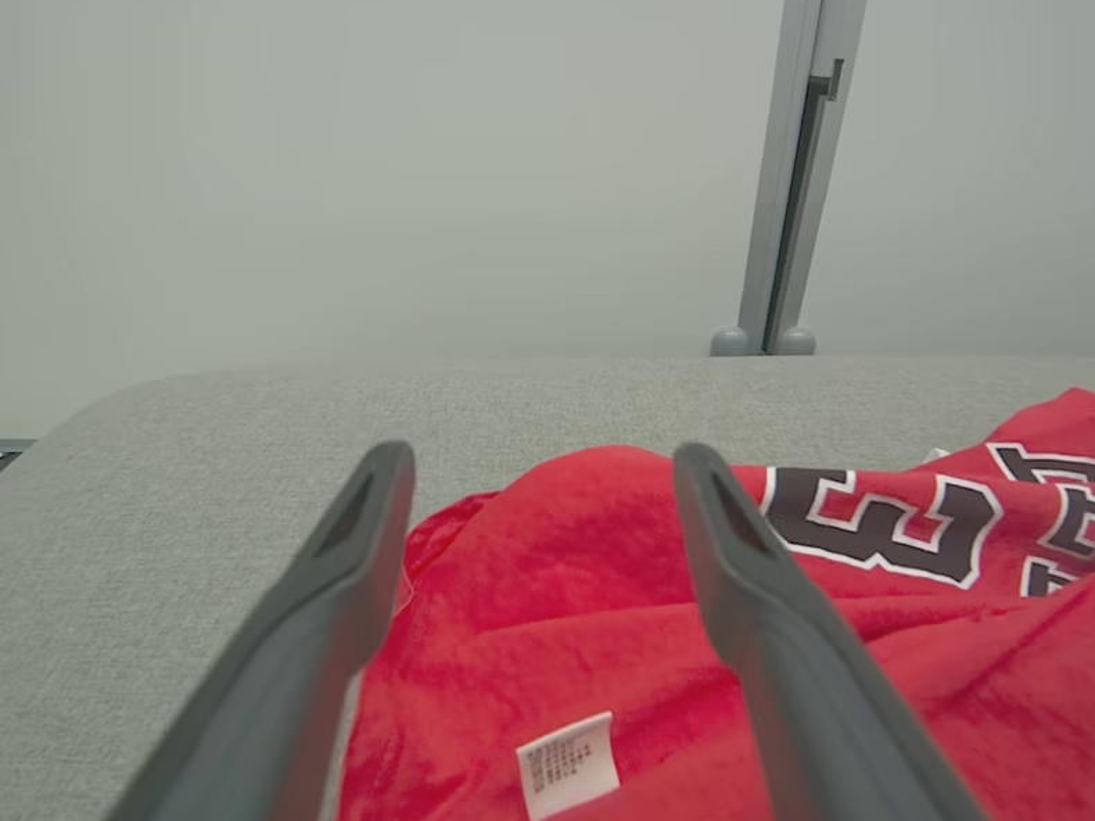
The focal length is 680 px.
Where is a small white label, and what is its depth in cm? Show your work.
Location: (562, 759)
Opposite edges: (523, 785), (610, 750)
Size in the image = √((610 - 523)² + (785 - 750)²) = 94 px
Actual size ≈ 2.5 cm
Distance from the camera = focal length · actual size / size in the image = 680 · 2.5 / 94 = 18.1 cm
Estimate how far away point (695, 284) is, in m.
0.698
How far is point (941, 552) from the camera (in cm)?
23.5
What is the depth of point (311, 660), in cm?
6.9
